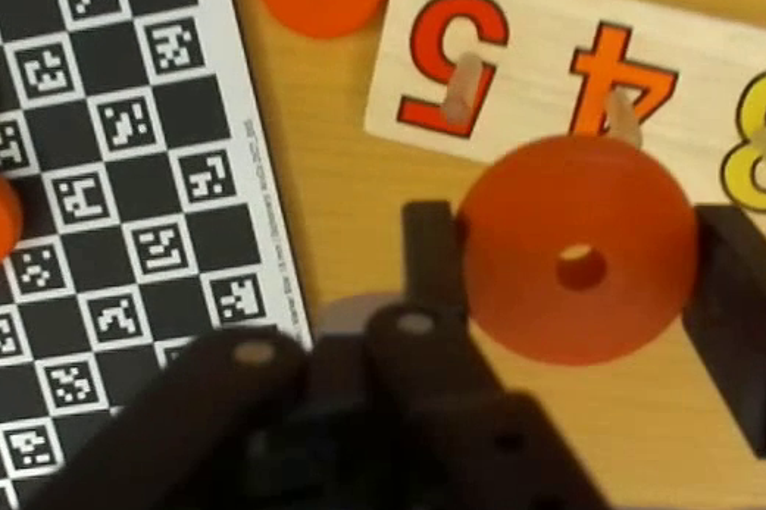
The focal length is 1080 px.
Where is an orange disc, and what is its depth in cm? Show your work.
Pixel: (575, 209)
Endpoints: (571, 135), (590, 363)
Size in the image = sqrt((590 - 571)**2 + (363 - 135)**2) = 229 px
Actual size ~ 3.5 cm
Distance = focal length * actual size / size in the image = 1080 * 3.5 / 229 = 16.5 cm
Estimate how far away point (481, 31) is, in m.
0.292
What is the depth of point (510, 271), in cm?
16.1
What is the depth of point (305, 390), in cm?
11.9
